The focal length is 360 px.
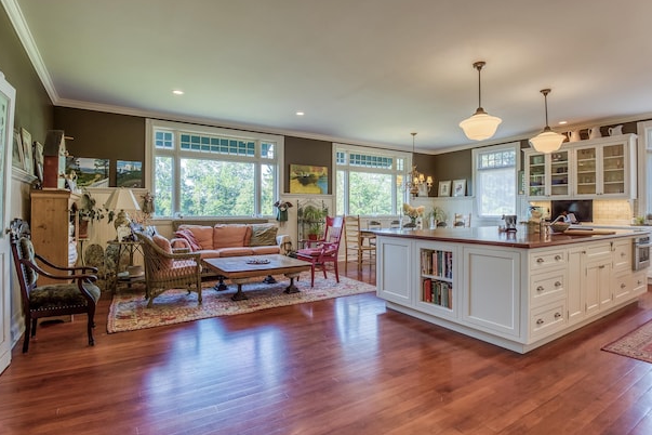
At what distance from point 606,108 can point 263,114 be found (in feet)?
18.9

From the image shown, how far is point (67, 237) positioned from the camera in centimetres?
383

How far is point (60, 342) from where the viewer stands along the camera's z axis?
3.21 metres

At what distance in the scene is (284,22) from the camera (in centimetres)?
325

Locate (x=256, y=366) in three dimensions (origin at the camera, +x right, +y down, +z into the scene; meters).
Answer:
(-0.52, 1.12, 2.72)

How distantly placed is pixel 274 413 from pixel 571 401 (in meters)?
1.81

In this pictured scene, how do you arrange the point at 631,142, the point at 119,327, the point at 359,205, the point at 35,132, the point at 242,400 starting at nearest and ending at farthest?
the point at 242,400, the point at 119,327, the point at 35,132, the point at 631,142, the point at 359,205

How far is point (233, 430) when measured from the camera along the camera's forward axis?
75.8 inches

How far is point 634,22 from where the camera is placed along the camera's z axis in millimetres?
3128

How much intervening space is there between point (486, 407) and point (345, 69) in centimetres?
371

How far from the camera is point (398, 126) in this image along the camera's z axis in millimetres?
7123

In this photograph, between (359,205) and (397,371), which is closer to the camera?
(397,371)

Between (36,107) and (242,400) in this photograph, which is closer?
(242,400)

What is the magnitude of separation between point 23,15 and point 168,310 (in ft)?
10.3

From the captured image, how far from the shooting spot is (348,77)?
14.9 ft

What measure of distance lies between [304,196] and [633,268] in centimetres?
563

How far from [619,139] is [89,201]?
29.0 ft

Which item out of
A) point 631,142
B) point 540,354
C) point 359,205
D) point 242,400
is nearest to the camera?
point 242,400

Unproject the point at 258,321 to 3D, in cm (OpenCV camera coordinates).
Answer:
(-71, 110, 379)

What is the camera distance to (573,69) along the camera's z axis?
13.8ft

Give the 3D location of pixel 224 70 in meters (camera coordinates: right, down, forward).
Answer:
(-1.24, -1.79, 4.39)

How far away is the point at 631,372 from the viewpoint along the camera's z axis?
2.56 meters

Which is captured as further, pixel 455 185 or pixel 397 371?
pixel 455 185
